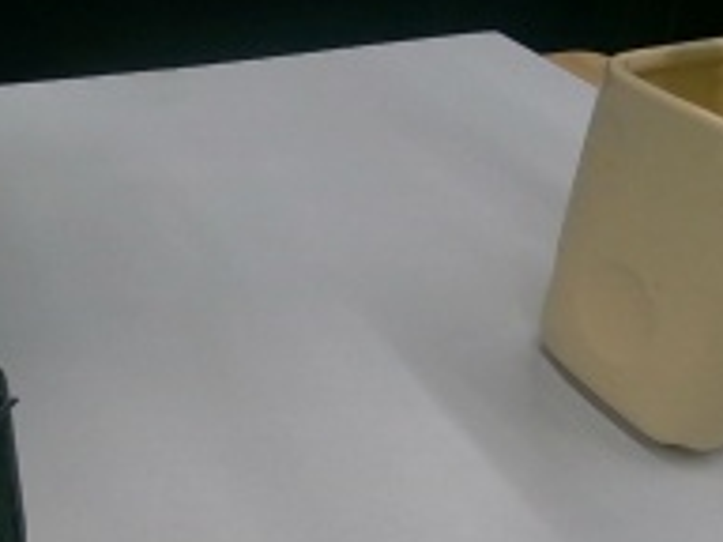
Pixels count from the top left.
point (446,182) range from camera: 0.423 m
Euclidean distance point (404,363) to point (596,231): 0.083 m
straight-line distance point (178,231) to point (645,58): 0.203 m
